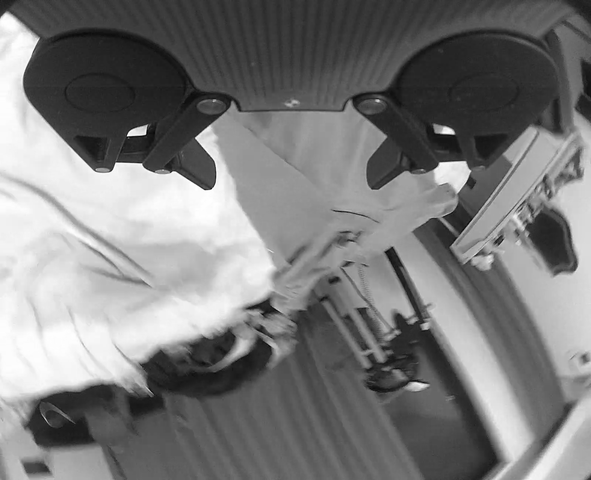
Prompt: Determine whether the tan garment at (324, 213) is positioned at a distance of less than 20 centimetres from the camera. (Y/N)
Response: N.

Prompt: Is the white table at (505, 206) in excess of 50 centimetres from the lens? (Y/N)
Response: Y.

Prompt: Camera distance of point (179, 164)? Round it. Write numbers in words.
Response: Ten centimetres.

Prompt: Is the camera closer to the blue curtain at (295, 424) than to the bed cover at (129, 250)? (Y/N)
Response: N.

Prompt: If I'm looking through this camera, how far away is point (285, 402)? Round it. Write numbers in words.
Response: One hundred thirty-four centimetres.

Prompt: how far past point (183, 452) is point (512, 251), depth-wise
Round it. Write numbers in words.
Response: Thirty-six centimetres.

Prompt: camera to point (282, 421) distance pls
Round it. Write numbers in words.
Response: One hundred twenty-eight centimetres.

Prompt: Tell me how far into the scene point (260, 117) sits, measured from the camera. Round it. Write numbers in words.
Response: Twenty-four centimetres.

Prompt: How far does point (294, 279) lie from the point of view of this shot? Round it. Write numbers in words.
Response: Fifty-four centimetres.

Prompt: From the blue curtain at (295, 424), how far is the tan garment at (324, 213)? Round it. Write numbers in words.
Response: One hundred thirty-two centimetres.

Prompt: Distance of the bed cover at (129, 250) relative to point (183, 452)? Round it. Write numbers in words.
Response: One hundred forty-eight centimetres.

